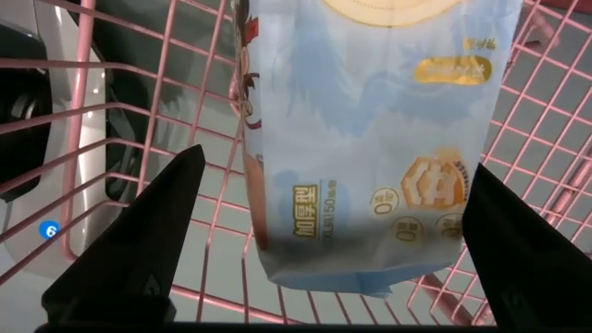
### At what distance from the camera does the surface at (x=52, y=33) appear? A rough figure will do. Answer in a sentence.
It's 20 inches away.

### Find the real distance, not the image one, between the surface at (x=46, y=273) and the surface at (x=119, y=122). A rough figure will do. Tell me briefly.
Close to 15 inches.

### What is the range offset of the surface at (x=176, y=101) behind the surface at (x=119, y=122)? A rough figure will do. Answer in a sentence.
My estimate is 7 inches.

### the depth at the surface at (x=39, y=231)? A rough figure will do. Answer in a sentence.
It's about 25 inches away.

### Next, the distance between the surface at (x=52, y=33) and the surface at (x=39, y=231). A rough figure will do. Answer in a sentence.
I get 16 inches.

### State how much farther from the camera the surface at (x=37, y=104) is than the surface at (x=57, y=22). A rough figure will do. Tell me briefly.
By about 3 inches.

